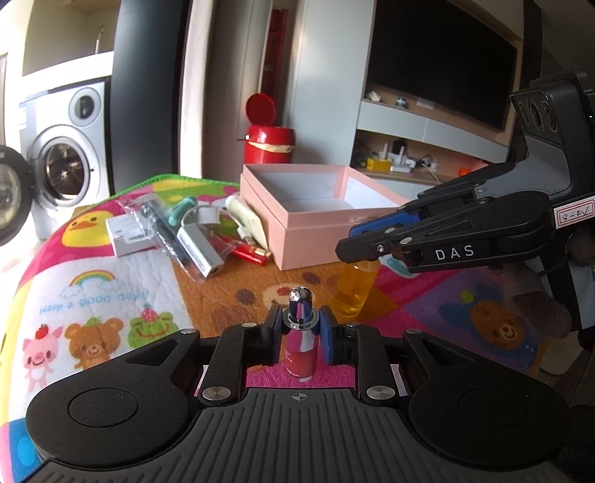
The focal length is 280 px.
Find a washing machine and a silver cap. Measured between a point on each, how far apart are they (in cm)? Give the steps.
Washing machine: at (65, 171), depth ≈ 106.8 cm
Silver cap: at (300, 315), depth ≈ 13.1 cm
Gap across the image ≈ 133.0 cm
Depth gap = 106.8 - 13.1 = 93.7 cm
Straight-line distance = sqrt(gap across the image^2 + depth gap^2) = sqrt(133.0^2 + 93.7^2) = 162.7 cm
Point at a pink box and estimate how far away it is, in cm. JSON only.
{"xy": [312, 219], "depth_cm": 28.8}
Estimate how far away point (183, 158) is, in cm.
115.0
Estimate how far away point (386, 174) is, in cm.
197.6
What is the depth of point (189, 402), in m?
0.055
